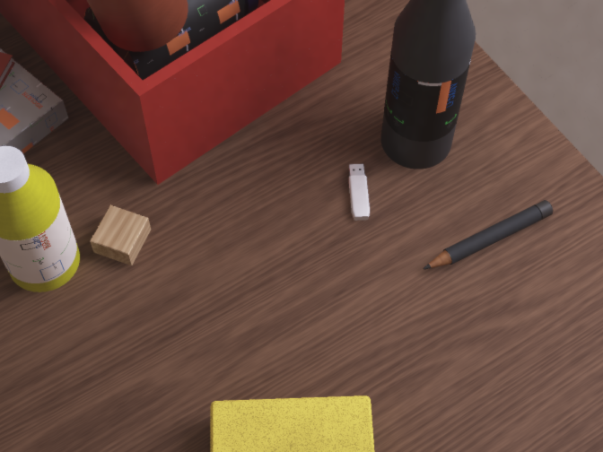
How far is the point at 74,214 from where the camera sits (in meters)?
0.864

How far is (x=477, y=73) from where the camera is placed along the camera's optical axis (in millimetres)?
939

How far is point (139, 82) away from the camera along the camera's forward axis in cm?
78.1

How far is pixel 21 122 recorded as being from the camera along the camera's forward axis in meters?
0.876

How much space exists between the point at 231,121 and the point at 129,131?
0.285 ft

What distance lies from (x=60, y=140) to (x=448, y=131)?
1.061 ft

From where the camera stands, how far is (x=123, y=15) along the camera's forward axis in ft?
2.620

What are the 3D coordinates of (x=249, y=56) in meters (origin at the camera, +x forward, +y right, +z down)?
(0.837, -0.040, -0.133)

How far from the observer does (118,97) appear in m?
0.820

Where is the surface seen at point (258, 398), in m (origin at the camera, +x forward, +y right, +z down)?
(0.785, -0.031, 0.127)

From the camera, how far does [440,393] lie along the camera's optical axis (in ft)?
2.587

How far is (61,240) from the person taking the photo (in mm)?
790

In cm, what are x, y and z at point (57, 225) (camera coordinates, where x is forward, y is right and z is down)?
(77.4, -17.7, 0.0)

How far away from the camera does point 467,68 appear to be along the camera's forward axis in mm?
796

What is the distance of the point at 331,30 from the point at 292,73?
0.049m

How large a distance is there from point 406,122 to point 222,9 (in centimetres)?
19.1
